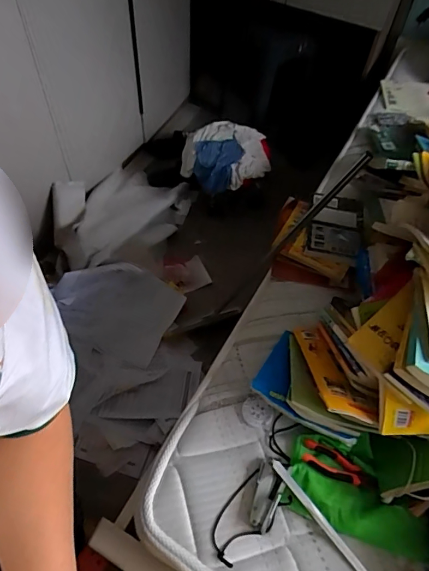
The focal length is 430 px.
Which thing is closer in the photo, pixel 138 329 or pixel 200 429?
pixel 200 429

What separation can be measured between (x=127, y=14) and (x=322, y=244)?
1.326 m

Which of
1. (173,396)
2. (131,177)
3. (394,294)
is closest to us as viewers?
(394,294)

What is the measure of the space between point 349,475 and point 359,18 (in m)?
1.456

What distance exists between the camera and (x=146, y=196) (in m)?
1.767

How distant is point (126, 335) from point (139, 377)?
0.473ft

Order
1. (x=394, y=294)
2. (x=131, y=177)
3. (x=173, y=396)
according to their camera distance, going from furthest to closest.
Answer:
(x=131, y=177) → (x=173, y=396) → (x=394, y=294)

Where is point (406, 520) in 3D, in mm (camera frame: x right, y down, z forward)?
(334, 409, 739)

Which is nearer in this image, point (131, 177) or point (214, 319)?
point (214, 319)

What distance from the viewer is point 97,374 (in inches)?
53.74

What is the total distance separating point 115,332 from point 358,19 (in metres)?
1.347

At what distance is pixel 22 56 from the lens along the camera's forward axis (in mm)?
1222

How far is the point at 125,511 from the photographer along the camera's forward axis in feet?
2.803

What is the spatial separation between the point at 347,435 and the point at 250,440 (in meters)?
0.184

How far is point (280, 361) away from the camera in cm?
92.4

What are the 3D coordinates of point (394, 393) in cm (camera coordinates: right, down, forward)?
(30.0, 18.0, 71.1)

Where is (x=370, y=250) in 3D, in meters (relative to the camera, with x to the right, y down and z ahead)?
(0.362, -0.082, 0.990)

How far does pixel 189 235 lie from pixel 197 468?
106.4cm

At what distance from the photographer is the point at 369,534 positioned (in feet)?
2.418

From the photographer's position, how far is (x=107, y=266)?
4.447ft

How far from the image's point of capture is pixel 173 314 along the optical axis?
4.840 ft

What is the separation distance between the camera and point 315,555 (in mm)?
729

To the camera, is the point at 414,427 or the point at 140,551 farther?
the point at 140,551
